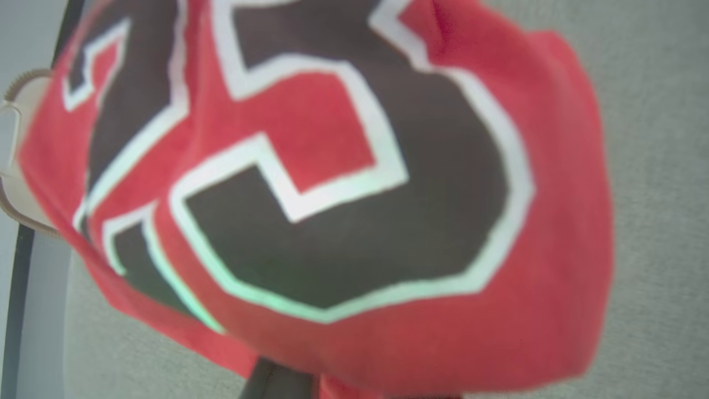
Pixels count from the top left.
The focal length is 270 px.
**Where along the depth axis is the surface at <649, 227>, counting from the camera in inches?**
4.8 in

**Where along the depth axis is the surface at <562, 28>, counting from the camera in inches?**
5.2 in

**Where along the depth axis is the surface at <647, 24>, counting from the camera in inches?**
5.0 in

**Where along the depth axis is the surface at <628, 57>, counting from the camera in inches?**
5.0 in

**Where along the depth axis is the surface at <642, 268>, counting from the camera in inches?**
4.8 in

